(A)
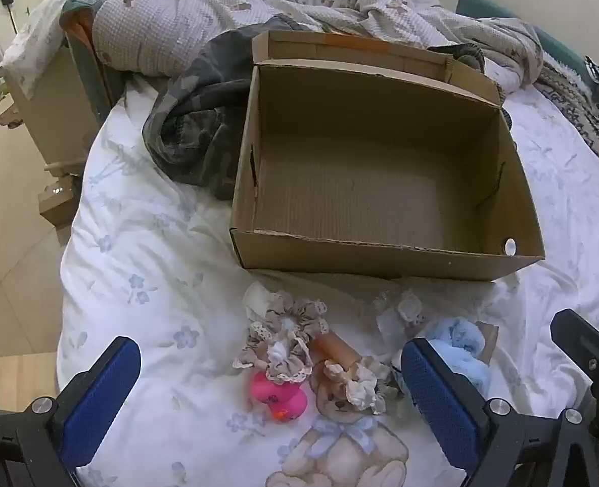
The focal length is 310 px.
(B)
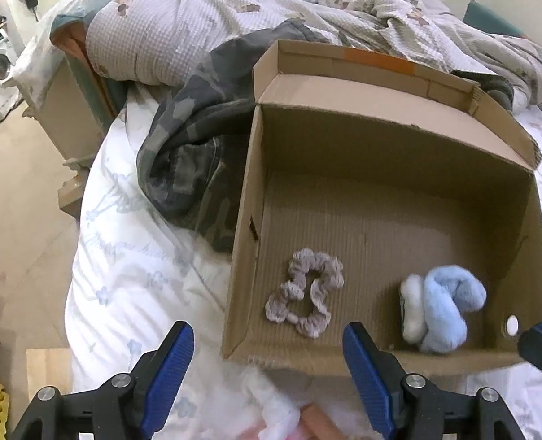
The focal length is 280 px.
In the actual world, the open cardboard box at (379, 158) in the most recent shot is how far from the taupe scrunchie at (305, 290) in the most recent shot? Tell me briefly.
Just about 14.4 centimetres.
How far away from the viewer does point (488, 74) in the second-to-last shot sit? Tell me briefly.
Close to 59.2 centimetres.
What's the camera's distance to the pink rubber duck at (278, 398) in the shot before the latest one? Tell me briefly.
About 19.8 centimetres.
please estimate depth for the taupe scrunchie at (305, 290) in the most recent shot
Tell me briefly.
Close to 25.2 centimetres.
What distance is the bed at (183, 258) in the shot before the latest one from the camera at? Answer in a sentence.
I'd estimate 28.7 centimetres.
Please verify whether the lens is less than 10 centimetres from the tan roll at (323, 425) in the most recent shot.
no
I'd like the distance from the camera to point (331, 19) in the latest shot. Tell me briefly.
Roughly 45.7 centimetres.
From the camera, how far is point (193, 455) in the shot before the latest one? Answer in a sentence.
I'd say 18.6 centimetres.
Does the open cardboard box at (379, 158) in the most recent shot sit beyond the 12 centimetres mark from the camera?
yes
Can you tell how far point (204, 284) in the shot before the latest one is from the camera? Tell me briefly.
Roughly 27.5 centimetres from the viewpoint.
